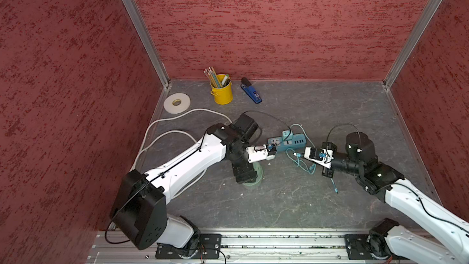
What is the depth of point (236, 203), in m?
0.845
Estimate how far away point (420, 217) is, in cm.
49.9
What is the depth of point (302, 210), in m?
0.833
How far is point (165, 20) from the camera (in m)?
0.996
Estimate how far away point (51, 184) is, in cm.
60.7
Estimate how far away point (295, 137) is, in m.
0.987
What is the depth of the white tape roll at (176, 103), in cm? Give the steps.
Endpoints: (163, 103), (190, 103)
True span: about 13.4 cm
Span in pixels = 190 - 163 = 27 px
Focal length: about 230 px
Distance = focal length * true span / span in pixels = 230 * 13.4 / 27 = 114.1 cm
